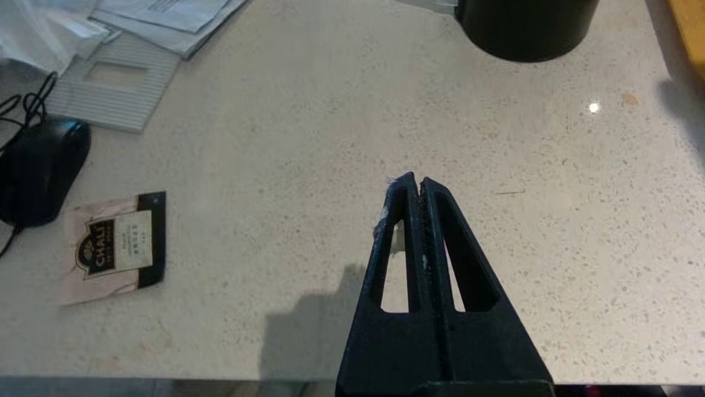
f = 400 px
[request] how long is the computer mouse actually, not in the image
I need it in cm. Roughly is fine. Number only.
[reply] 11
[request] Give me the depth of the computer mouse. I need it in cm. Roughly is fine. Number only.
[reply] 37
